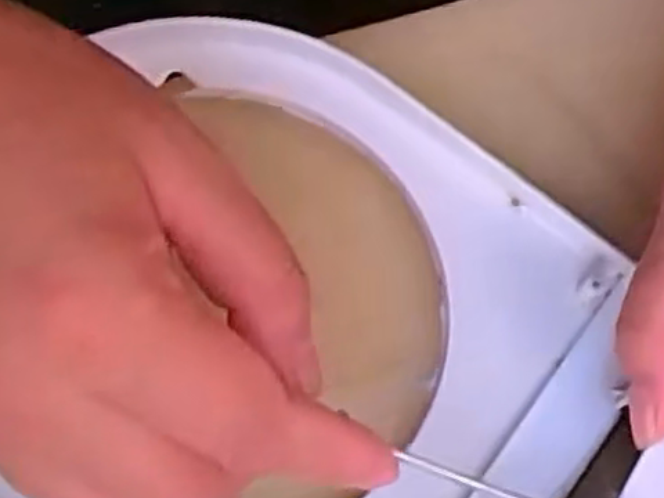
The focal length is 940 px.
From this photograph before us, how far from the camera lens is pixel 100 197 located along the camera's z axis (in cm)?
17.9

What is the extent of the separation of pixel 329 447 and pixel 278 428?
0.047 feet

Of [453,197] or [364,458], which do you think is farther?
[453,197]

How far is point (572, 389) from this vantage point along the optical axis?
0.797 ft

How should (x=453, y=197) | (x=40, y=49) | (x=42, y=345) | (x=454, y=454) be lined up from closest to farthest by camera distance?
(x=42, y=345) < (x=40, y=49) < (x=454, y=454) < (x=453, y=197)

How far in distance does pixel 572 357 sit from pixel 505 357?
18 millimetres

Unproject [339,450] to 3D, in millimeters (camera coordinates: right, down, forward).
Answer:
(2, 42, 194)

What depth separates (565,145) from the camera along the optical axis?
272 mm

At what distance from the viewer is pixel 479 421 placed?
24.1 centimetres

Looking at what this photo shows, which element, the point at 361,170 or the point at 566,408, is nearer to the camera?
the point at 566,408

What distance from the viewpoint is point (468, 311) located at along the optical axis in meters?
0.25

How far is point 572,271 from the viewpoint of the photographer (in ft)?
0.84

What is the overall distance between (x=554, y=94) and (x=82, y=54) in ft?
0.45

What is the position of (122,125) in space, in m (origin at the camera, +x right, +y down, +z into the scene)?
(-0.041, -0.023, 0.193)

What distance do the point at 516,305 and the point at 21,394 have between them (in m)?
0.13

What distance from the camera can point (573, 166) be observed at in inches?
10.61

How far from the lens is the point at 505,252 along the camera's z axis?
25.8 cm

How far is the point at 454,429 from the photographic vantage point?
9.46 inches

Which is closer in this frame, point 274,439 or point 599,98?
point 274,439

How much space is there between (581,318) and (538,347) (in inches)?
0.59

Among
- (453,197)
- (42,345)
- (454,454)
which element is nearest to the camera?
(42,345)

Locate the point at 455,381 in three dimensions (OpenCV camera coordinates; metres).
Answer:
(0.033, 0.035, 0.245)
